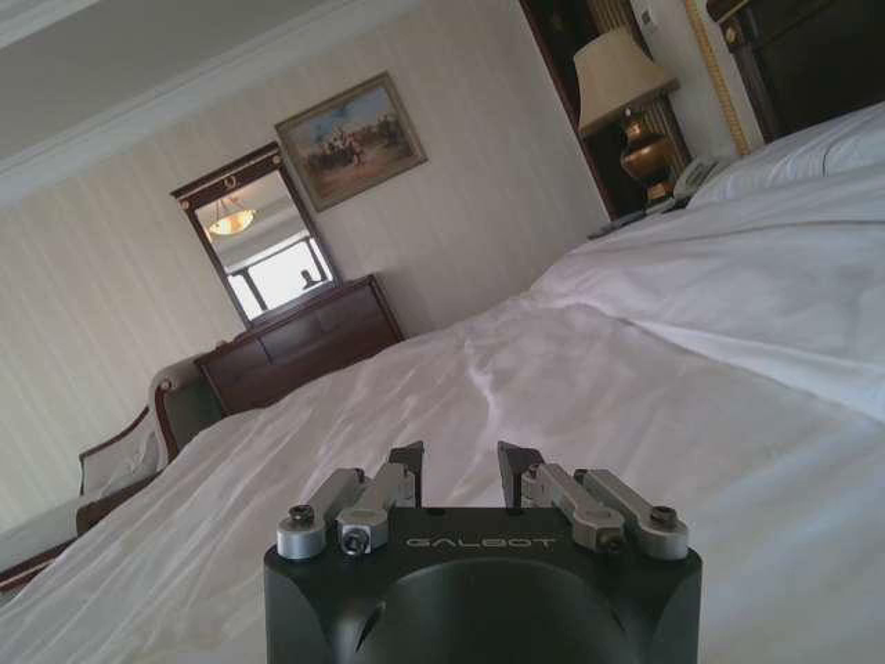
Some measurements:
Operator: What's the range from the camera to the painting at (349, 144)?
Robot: It's about 3419 millimetres away.
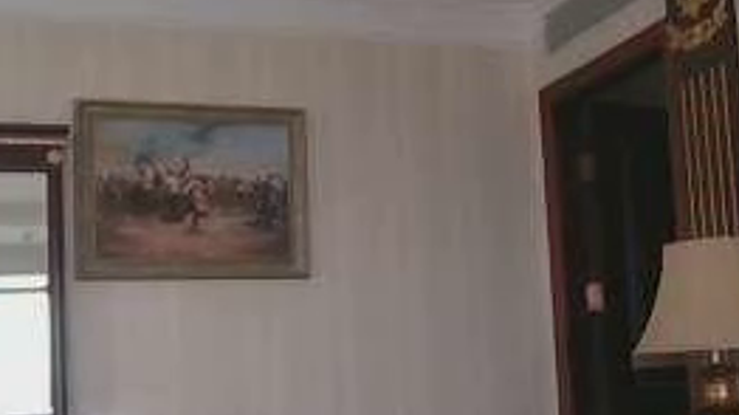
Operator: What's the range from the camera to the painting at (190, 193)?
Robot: It's about 3737 millimetres away.
